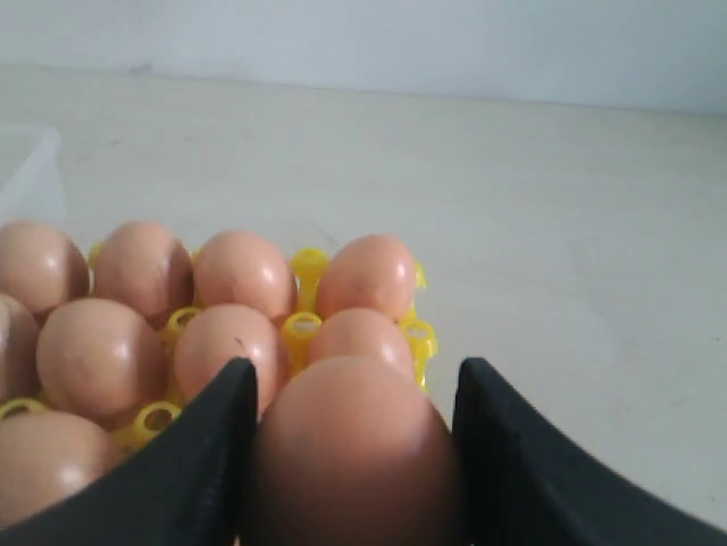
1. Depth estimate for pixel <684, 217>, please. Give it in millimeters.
Approximately 412 millimeters.
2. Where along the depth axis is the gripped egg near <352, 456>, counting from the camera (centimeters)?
That's 8.9 centimeters.
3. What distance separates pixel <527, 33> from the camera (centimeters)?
Around 47.7 centimeters.
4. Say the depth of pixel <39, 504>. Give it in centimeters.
It's roughly 16.5 centimeters from the lens.
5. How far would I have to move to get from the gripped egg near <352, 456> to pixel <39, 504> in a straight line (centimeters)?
About 12.7 centimeters apart.
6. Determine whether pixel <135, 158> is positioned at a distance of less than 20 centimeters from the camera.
No
